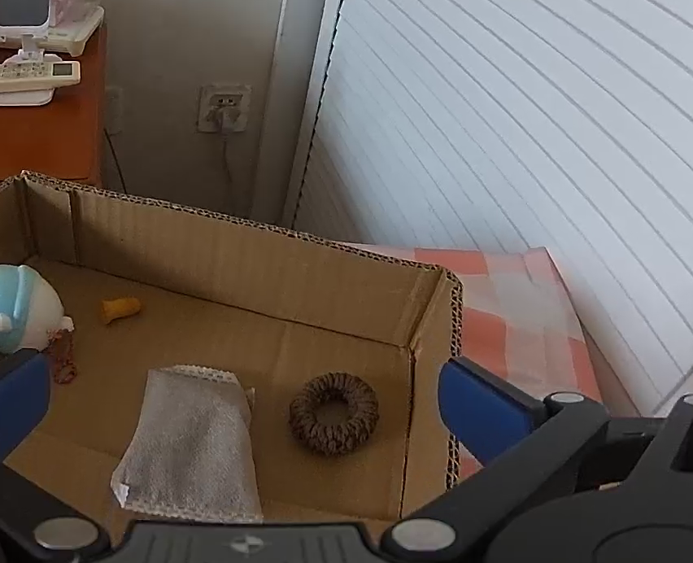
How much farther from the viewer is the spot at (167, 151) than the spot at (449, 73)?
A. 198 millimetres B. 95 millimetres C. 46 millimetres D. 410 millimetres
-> D
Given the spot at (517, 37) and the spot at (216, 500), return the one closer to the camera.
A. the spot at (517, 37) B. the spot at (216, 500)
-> B
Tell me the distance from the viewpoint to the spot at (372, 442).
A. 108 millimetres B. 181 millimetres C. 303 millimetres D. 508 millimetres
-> C
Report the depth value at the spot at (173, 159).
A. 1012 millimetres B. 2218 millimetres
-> A
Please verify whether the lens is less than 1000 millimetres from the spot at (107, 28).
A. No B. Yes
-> B
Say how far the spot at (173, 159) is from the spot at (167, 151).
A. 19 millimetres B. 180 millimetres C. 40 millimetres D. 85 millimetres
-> A
